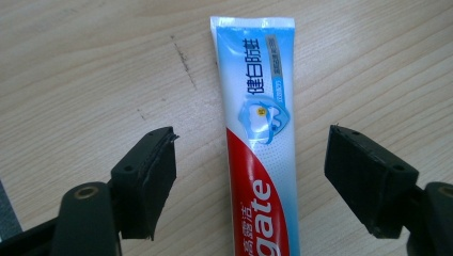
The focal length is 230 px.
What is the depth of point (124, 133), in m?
0.160
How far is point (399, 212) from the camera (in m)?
0.070
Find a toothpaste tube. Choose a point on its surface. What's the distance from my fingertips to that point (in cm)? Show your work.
Where the fingertips would meet: pixel (246, 143), depth ≈ 11.4 cm
Toothpaste tube: pixel (253, 41), depth ≈ 15.4 cm
Ahead = object depth - fingertip depth = 15.4 - 11.4 = 4.0 cm
Right of the fingertips ≈ 0.8 cm
Down from the fingertips ≈ -6.5 cm
Distance = √(ahead² + right² + down²) = √(4.0² + 0.8² + (-6.5)²) = 7.7 cm
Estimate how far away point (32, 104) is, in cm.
16.2
